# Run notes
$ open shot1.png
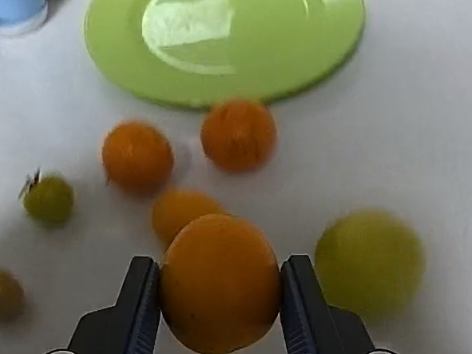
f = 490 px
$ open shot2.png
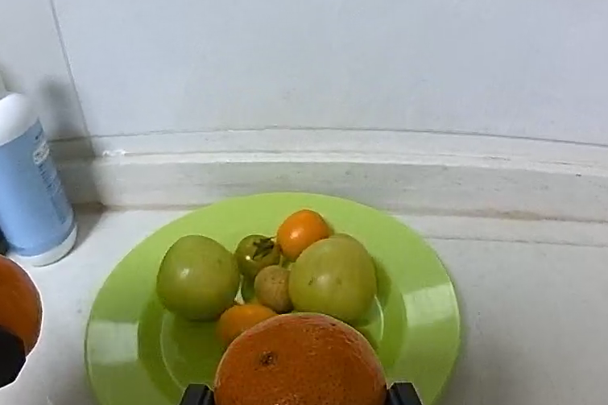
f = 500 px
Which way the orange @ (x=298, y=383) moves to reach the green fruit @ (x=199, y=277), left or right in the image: left.
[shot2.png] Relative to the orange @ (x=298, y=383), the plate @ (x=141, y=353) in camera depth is farther.
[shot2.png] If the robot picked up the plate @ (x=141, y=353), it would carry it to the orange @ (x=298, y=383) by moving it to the right in the frame.
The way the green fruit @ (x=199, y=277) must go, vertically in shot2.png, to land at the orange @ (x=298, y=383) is down.
